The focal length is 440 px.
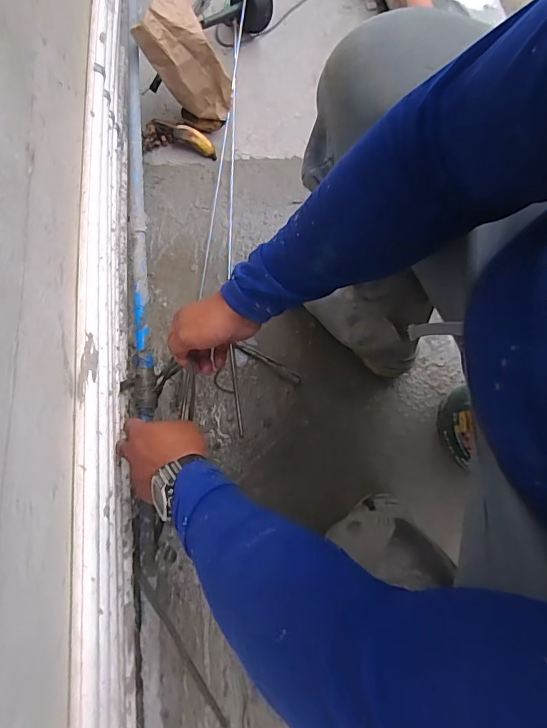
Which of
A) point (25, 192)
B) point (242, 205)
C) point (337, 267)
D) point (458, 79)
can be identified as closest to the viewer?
point (458, 79)

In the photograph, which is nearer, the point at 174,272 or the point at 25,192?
the point at 25,192

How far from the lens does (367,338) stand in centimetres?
70.8

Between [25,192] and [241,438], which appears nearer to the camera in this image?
[25,192]

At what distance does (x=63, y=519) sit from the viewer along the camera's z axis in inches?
16.59

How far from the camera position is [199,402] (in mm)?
759

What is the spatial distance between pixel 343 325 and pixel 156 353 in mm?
321

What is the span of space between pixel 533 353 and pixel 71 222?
0.467m

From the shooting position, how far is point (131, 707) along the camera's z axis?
611mm

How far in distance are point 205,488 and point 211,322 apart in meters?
0.171

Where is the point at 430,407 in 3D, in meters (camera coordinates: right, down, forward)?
(0.256, 0.060, 0.830)

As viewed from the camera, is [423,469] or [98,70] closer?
[98,70]

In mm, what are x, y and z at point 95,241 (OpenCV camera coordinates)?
(-230, -159, 514)

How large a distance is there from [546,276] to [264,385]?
1.772 ft

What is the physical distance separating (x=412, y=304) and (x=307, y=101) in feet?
2.048

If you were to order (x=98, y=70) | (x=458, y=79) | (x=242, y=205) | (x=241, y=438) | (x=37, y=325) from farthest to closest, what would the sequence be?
(x=242, y=205) → (x=241, y=438) → (x=98, y=70) → (x=37, y=325) → (x=458, y=79)

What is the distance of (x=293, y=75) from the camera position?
0.988 m

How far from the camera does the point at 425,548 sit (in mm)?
585

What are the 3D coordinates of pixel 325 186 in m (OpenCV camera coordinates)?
(0.044, -0.162, 0.383)

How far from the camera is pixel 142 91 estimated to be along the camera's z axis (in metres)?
0.859

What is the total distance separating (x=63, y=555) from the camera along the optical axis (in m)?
0.421

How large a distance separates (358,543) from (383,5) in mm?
1244

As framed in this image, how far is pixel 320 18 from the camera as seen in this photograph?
1029 mm
